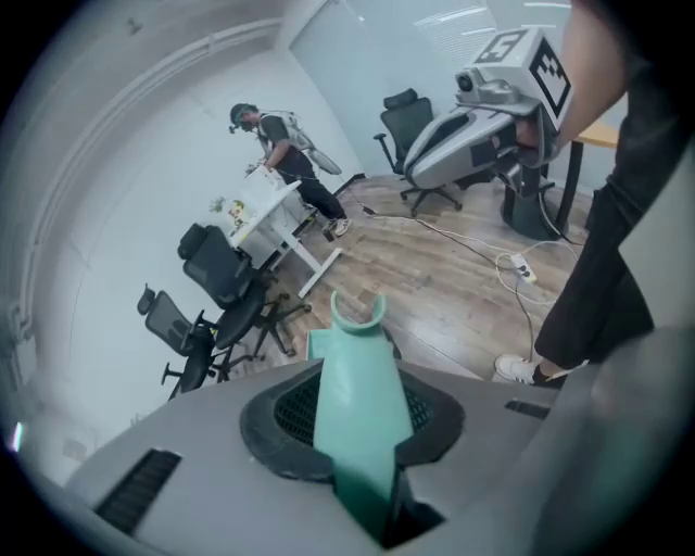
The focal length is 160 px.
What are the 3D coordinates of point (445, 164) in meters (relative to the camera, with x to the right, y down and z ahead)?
(0.075, -0.086, 0.100)

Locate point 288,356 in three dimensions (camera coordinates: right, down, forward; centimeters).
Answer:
(-46.0, 61.5, 114.7)

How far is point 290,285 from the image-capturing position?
1.701 m

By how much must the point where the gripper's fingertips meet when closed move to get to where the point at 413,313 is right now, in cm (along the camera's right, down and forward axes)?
(37.5, 16.0, 80.2)

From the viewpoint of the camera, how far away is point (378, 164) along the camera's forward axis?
87.45 inches

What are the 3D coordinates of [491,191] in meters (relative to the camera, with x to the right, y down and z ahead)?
(1.331, -0.796, 1.125)

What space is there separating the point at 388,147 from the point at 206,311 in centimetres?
344.5

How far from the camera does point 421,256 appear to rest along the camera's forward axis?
43.59 inches

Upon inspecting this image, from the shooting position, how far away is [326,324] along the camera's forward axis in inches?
46.03

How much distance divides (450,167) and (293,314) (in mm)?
1474

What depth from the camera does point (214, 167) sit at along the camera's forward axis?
54.61 inches

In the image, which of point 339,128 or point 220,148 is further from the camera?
point 339,128

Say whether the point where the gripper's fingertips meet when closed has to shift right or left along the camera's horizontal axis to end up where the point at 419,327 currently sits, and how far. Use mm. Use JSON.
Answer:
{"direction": "right", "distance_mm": 391}

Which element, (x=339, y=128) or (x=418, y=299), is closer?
(x=418, y=299)

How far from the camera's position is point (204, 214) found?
5.023 feet

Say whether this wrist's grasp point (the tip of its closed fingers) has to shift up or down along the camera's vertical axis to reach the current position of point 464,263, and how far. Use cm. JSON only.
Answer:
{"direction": "up", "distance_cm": 14.2}

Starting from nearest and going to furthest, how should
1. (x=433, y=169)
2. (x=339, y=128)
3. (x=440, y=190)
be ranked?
(x=433, y=169), (x=440, y=190), (x=339, y=128)

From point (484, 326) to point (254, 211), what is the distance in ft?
5.379

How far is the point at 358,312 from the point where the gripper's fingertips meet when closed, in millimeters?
1007

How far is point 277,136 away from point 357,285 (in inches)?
58.17

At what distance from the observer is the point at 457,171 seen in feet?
0.329

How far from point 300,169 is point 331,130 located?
1319mm

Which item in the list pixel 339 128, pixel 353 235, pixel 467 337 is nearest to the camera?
pixel 467 337

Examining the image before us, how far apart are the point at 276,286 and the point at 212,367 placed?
1093 mm

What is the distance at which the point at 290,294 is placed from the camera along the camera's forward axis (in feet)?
5.230

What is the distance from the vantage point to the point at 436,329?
2.612 ft

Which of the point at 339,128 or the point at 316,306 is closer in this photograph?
the point at 316,306
